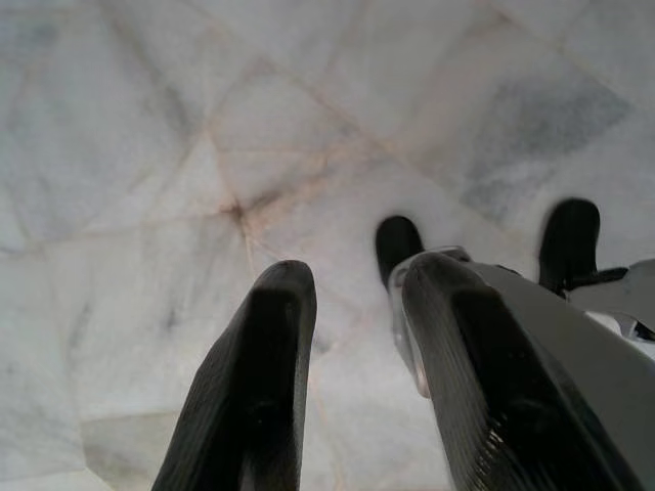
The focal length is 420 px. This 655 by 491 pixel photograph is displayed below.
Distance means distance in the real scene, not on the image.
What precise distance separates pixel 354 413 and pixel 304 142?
44.0 centimetres

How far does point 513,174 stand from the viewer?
61.8cm

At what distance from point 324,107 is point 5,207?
582mm

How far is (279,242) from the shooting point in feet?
2.188

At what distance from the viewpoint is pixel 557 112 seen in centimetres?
60.5

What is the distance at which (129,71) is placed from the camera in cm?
67.5

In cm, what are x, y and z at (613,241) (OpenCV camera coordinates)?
(41.4, -0.5, 60.9)

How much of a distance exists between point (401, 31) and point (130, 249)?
1.829 feet

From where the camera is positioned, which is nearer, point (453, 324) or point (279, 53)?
point (453, 324)

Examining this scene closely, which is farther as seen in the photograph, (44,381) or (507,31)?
(44,381)

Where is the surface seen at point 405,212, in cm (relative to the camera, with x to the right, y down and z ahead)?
(11.3, -5.1, 64.0)

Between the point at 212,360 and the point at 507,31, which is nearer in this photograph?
the point at 212,360

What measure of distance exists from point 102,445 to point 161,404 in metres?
0.138

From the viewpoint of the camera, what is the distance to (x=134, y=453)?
0.721 metres

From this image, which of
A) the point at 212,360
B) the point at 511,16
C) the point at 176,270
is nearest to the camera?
the point at 212,360

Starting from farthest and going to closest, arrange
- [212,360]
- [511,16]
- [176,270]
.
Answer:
[176,270] → [511,16] → [212,360]

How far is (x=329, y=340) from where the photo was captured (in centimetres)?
66.7

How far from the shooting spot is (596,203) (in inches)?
23.91

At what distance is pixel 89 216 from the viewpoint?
701mm

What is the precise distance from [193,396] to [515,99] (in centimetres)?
66.4

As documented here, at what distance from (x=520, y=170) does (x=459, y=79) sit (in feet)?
0.537

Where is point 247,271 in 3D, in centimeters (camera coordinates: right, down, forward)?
(-13.8, 4.3, 67.6)

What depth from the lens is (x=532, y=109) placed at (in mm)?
609
